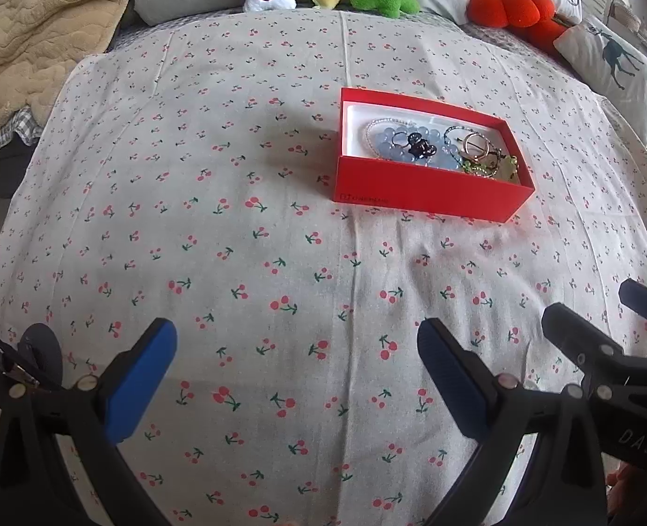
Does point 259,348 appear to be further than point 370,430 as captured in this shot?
Yes

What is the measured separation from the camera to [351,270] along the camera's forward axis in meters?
0.213

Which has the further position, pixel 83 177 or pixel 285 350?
pixel 83 177

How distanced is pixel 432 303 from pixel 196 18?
0.770 meters

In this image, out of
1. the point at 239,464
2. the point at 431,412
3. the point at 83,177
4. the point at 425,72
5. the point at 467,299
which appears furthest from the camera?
the point at 425,72

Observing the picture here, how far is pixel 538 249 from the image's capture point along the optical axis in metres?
0.227

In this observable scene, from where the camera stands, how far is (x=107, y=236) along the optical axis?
0.700ft

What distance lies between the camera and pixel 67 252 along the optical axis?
20.6 centimetres

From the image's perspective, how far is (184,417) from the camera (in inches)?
6.11

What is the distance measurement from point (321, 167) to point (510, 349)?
22.9 cm

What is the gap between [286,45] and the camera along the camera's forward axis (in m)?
0.336

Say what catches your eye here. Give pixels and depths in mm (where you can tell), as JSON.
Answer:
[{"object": "beige blanket", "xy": [25, 48]}, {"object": "red box", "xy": [429, 197], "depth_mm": 227}, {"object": "cherry-print bedspread", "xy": [261, 245], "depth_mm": 214}]

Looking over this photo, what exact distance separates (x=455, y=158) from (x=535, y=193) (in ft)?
0.474

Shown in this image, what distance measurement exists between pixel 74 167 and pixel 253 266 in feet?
1.019

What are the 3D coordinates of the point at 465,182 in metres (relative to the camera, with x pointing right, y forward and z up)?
(0.115, 0.203, 0.061)

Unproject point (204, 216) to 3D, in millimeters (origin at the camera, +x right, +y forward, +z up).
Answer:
(-98, 222, 37)

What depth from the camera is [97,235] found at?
21.5 cm

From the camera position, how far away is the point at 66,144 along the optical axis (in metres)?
0.301
